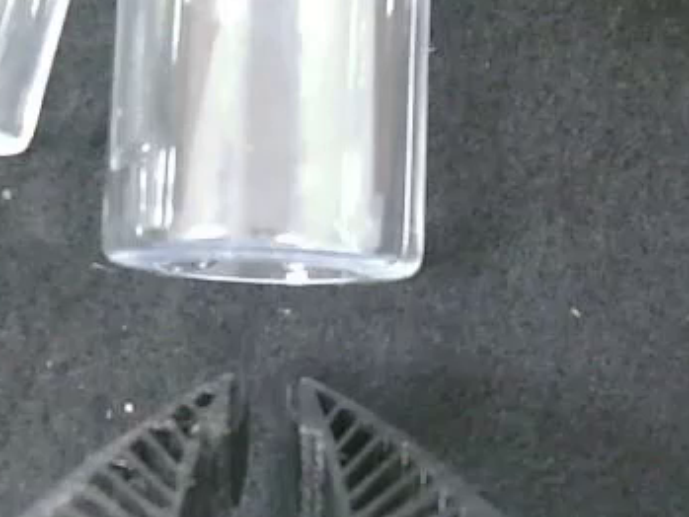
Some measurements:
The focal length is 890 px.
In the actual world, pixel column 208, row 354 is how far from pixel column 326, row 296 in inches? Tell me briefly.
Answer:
Around 0.8 in.
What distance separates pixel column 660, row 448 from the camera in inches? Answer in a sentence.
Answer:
It's roughly 5.2 in from the lens.
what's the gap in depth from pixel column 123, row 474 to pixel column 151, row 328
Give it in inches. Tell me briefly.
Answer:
By about 1.2 in.
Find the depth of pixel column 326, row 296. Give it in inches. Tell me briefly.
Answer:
Somewhere near 5.3 in.
